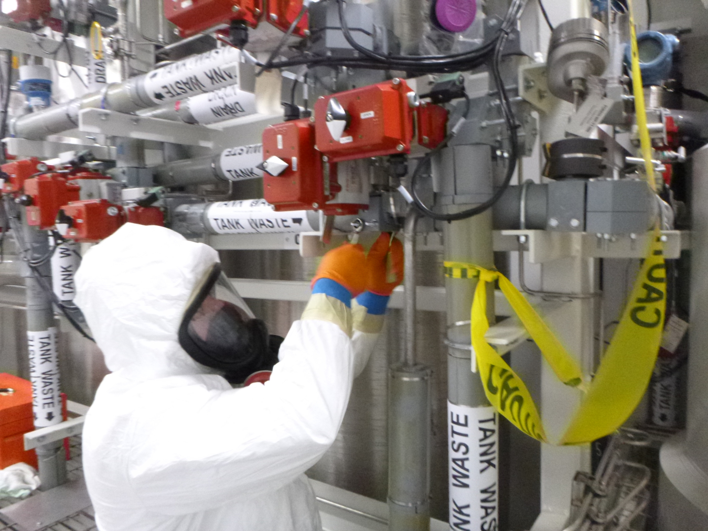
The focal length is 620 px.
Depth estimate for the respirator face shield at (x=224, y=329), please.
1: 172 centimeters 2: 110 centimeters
2
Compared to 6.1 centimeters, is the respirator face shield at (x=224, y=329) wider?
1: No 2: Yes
2
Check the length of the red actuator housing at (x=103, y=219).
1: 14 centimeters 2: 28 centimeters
2
